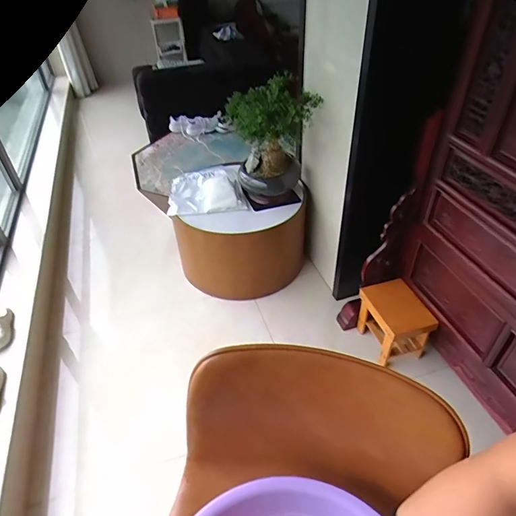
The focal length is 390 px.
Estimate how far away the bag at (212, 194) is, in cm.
194.0
